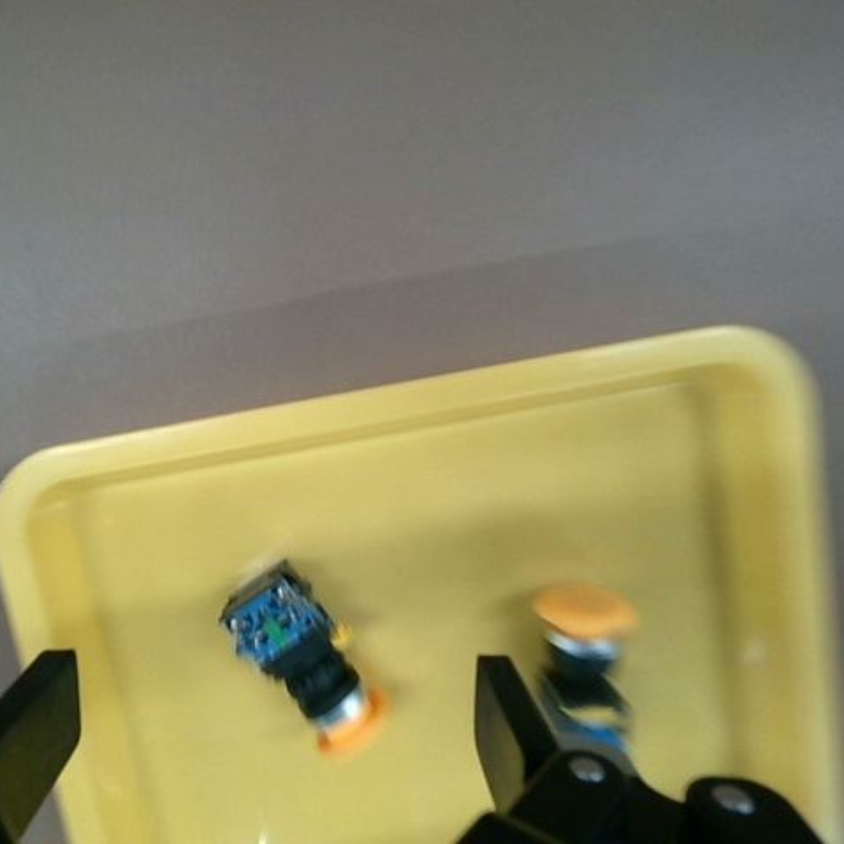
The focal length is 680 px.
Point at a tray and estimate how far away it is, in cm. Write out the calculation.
Position in the image: (644, 466)
Opposite edges: (20, 652), (828, 581)
Apparent size = √((828 - 20)² + (652 - 581)²) = 811 px
Actual size ≈ 33.6 cm
Distance from the camera = focal length × actual size / apparent size = 680 × 33.6 / 811 = 28.2 cm
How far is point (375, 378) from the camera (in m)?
0.29
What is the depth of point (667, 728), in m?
0.32
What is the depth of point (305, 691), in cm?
28.4
